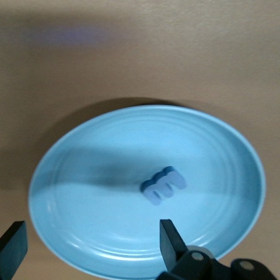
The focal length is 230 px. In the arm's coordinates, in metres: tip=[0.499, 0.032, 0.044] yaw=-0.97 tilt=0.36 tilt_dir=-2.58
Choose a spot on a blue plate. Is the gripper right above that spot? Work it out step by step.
Blue plate: at (96, 175)
Spot straight below the gripper: (96, 185)
Error right in the picture ~ 0.000 m
Error up in the picture ~ 0.011 m
Picture right, in the arm's axes = (cos(yaw), sin(yaw)) = (cos(-0.97), sin(-0.97)) = (0.565, -0.825)
Picture up, in the arm's axes = (-sin(yaw), cos(yaw)) = (0.825, 0.565)
Move = error right * picture right + error up * picture up = 0.000 * (0.565, -0.825) + 0.011 * (0.825, 0.565) = (0.009, 0.006) m
Goal = tip + move = (0.499, 0.032) + (0.009, 0.006) = (0.508, 0.038) m
Distance to move = sqrt(0.009**2 + 0.006**2) = 0.011 m
Lined up (within 0.02 m)? 0.011 < 0.02, so yes
